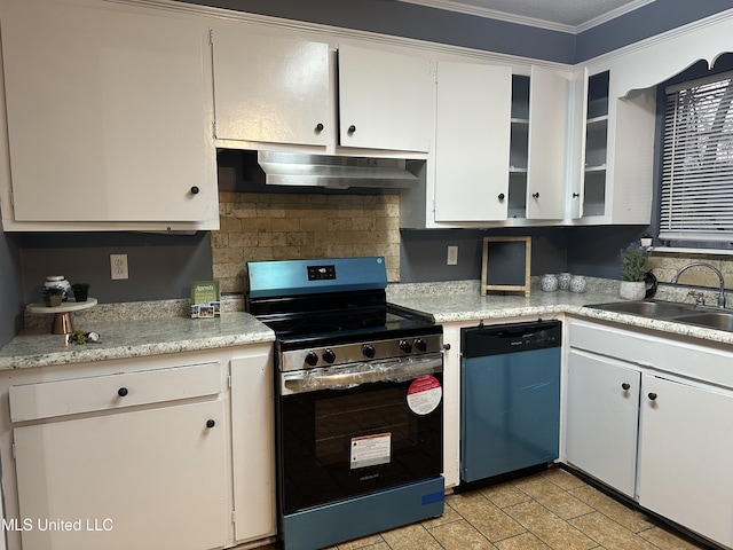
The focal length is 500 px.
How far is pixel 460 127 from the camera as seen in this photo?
2.63 m

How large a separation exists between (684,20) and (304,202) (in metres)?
2.10

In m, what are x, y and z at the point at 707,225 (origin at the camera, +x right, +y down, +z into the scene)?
(1.79, -0.26, 2.61)

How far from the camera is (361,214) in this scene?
278 cm

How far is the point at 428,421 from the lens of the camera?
2.30m

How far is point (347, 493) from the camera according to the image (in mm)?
2133

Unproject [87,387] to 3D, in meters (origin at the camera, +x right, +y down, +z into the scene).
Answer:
(-0.99, 0.40, 1.76)

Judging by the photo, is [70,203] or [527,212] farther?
[527,212]

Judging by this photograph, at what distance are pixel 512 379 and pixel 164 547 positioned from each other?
1.73 metres

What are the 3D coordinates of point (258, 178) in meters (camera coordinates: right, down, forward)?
(-0.50, -0.45, 2.30)

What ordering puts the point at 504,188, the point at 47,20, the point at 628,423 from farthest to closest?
the point at 504,188
the point at 628,423
the point at 47,20

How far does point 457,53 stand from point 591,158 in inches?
38.9

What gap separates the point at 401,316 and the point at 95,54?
1.72 metres

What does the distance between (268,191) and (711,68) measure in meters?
2.32

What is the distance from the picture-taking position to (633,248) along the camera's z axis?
2.83 metres

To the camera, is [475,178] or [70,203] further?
[475,178]

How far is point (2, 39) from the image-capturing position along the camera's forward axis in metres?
1.79

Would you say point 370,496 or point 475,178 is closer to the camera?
point 370,496

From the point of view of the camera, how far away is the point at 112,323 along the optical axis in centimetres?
224

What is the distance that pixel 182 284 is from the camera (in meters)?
2.42

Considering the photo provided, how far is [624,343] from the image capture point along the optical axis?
92.0 inches

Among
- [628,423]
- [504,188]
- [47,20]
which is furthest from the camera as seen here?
[504,188]

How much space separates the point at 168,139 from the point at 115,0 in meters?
0.59
